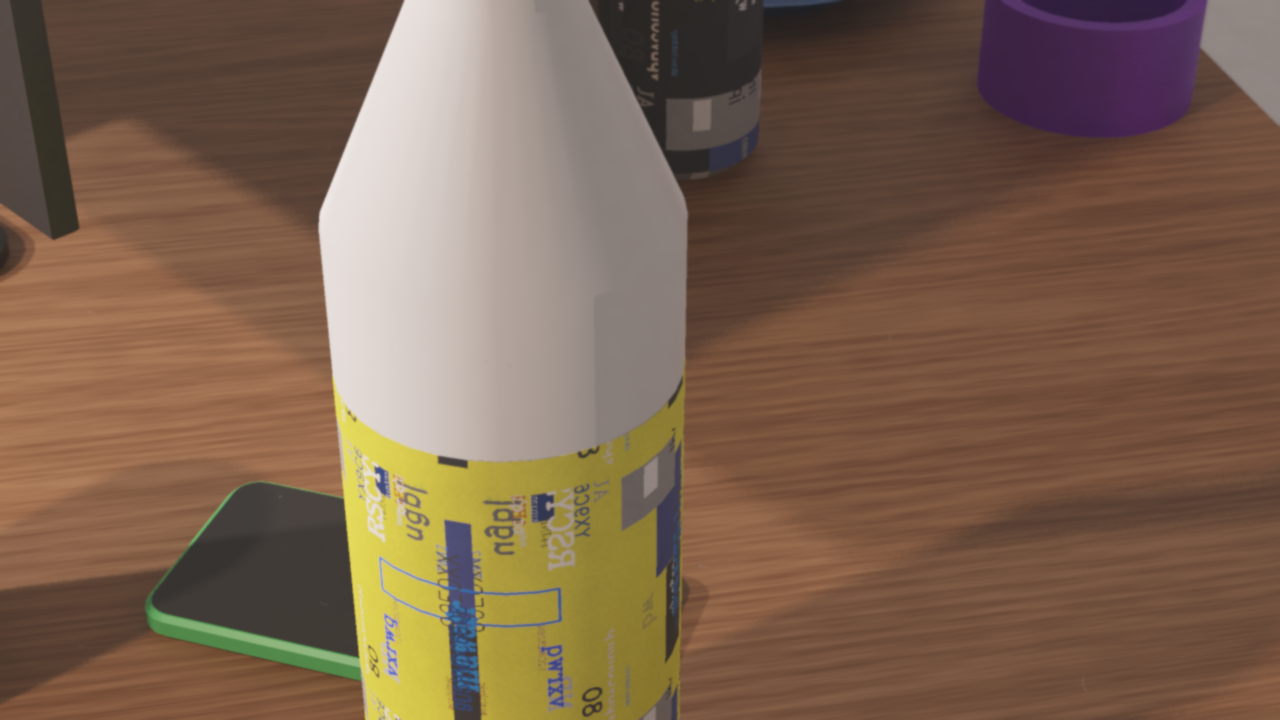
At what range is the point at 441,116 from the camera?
39.6 centimetres

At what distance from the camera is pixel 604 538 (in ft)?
1.442

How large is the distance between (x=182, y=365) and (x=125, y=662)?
15.2cm

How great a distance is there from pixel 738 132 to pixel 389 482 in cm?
41.6

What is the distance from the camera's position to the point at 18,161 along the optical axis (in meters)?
0.528

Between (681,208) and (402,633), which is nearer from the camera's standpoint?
(681,208)

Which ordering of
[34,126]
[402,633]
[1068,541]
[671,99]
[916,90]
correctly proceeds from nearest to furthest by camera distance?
[402,633] → [34,126] → [1068,541] → [671,99] → [916,90]

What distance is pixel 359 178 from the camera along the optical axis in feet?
1.348

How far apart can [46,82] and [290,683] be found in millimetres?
182

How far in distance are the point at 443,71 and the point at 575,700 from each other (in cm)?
14.7

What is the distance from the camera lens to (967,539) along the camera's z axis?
64.0 centimetres

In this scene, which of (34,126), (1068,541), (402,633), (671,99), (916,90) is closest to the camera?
(402,633)

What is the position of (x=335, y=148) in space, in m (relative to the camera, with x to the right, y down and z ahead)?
(-0.124, -0.086, 0.852)

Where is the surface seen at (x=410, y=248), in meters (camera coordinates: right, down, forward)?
(-0.044, -0.022, 0.402)

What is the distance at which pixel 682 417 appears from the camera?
1.486 feet

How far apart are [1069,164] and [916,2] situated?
0.165 metres

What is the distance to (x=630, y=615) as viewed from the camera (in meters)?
0.457

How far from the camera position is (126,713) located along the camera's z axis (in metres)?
0.575

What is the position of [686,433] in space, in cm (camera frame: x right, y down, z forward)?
(1.5, 2.4, 68.6)

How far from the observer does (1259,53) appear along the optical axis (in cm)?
305.7

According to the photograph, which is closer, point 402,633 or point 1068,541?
point 402,633

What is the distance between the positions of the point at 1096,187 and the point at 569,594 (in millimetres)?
446
